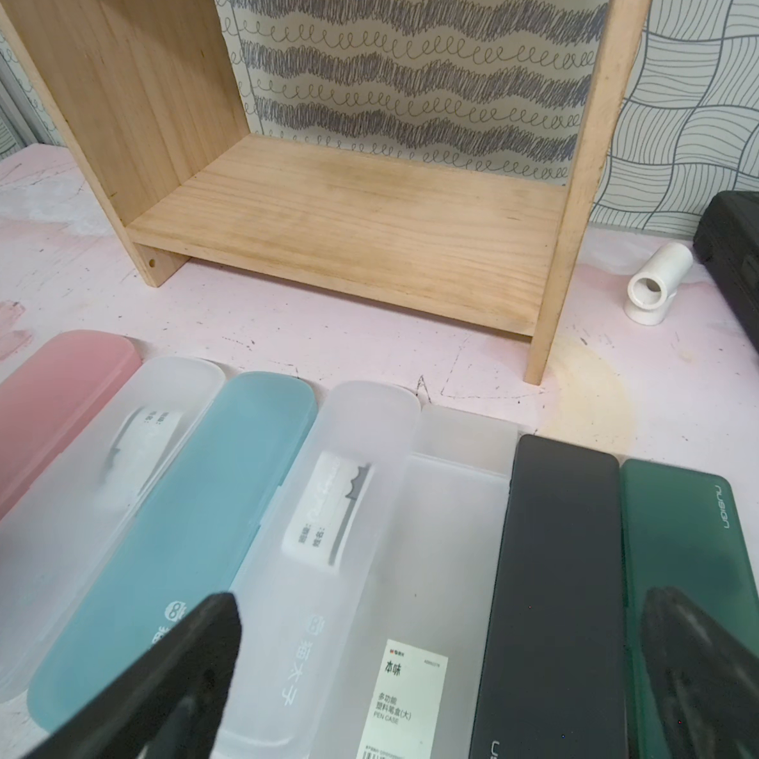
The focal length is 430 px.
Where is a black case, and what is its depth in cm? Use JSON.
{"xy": [551, 699], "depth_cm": 20.7}
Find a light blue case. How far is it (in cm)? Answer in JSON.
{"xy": [180, 555], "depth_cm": 25.8}
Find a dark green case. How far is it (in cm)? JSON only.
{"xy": [683, 536], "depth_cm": 25.9}
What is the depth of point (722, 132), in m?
0.461
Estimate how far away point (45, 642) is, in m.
0.241
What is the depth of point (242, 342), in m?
0.390
